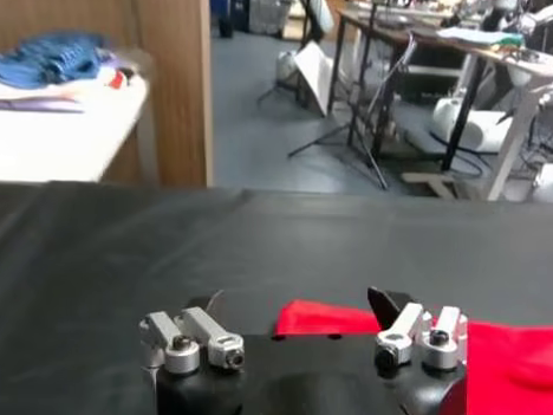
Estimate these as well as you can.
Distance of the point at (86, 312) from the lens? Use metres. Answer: 0.305
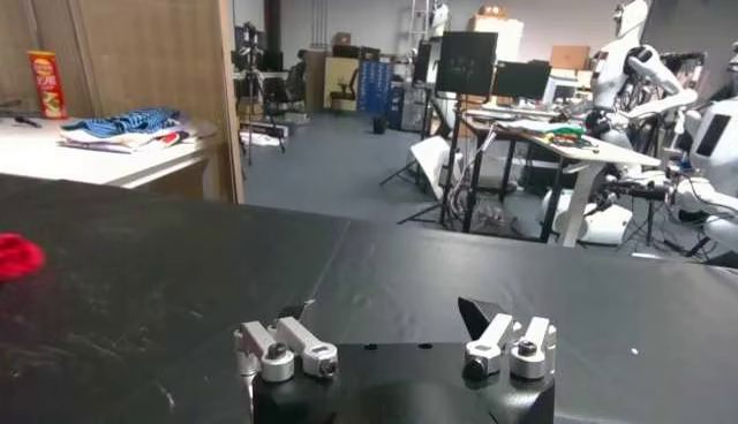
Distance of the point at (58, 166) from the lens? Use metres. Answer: 0.816
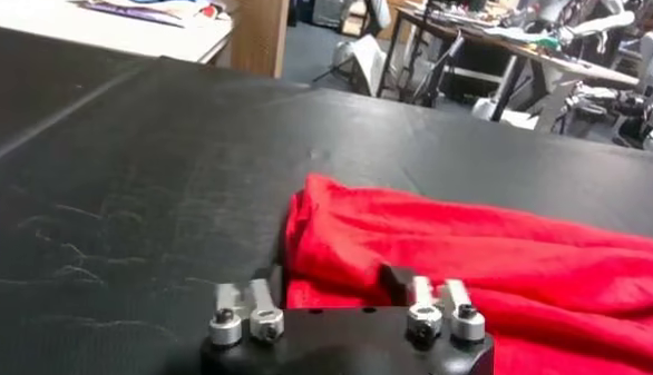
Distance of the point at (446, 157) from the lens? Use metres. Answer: 0.440
